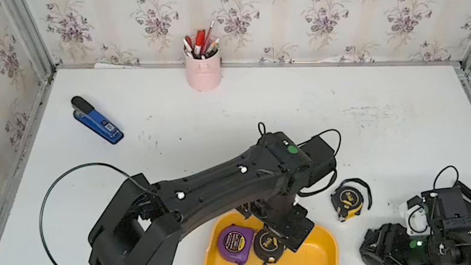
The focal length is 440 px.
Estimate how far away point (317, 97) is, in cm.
116.2
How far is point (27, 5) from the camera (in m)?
1.099
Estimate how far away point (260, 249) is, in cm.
86.7
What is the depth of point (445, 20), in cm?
117.6
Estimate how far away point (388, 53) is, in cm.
125.4
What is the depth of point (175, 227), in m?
0.481
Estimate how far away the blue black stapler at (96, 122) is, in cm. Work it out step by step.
Edges: (70, 102), (122, 141)
Actual size ≈ 16.4 cm
Apparent size = √((122 − 70)² + (141 − 102)²) = 65 px
Depth = focal length × actual size / apparent size = 440 × 16.4 / 65 = 111.0 cm
